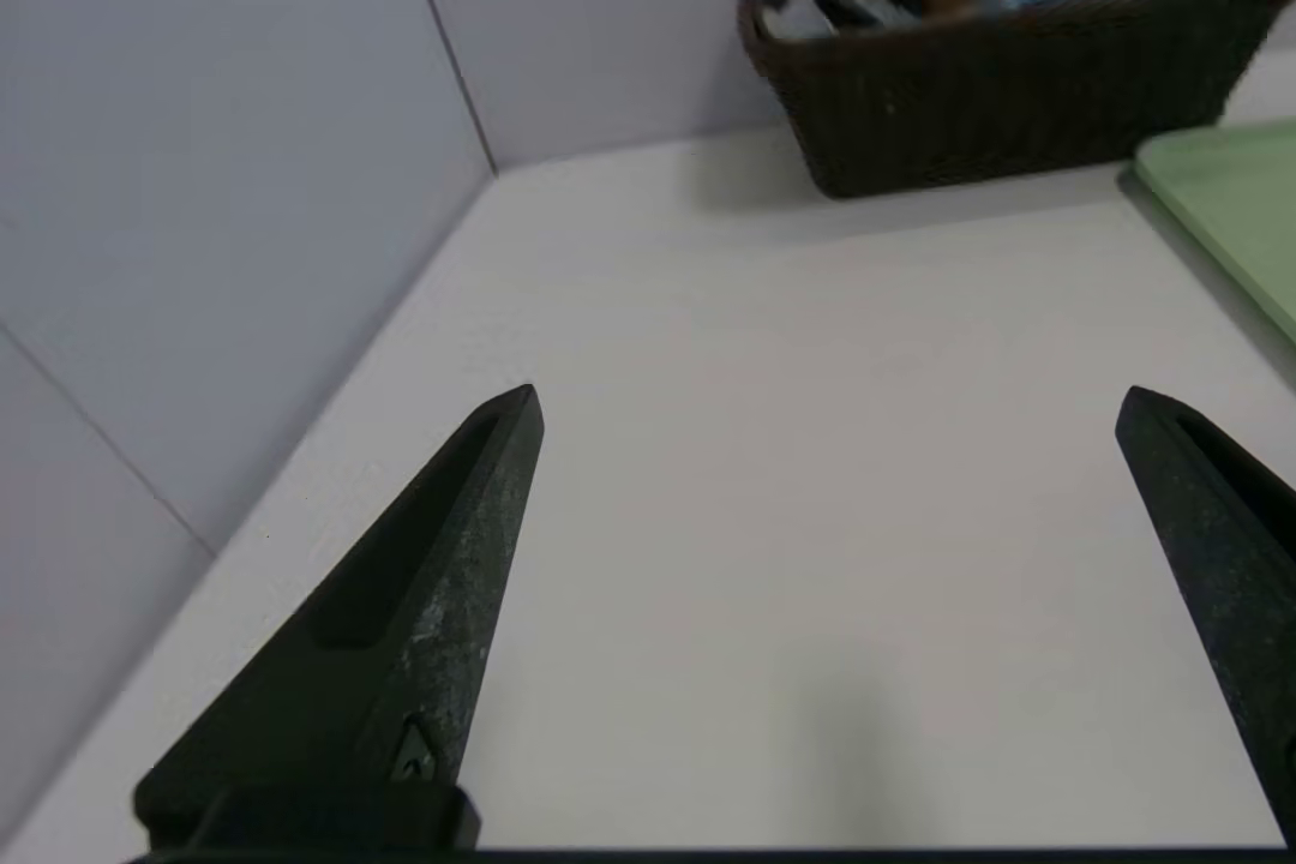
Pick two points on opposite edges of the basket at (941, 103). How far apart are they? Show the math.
True size ≈ 24.4 cm
Edge pixels: (780, 99), (1225, 99)
Size in pixels = 1225 - 780 = 445 px
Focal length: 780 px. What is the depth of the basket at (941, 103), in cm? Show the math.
Depth = focal length · true size / size in pixels = 780 · 24.4 / 445 = 42.8 cm
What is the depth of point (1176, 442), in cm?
10.2
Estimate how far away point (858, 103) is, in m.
0.412
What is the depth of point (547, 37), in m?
0.571
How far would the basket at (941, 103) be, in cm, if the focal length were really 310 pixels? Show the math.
Depth = focal length · true size / size in pixels = 310 · 24.4 / 445 = 17.0 cm
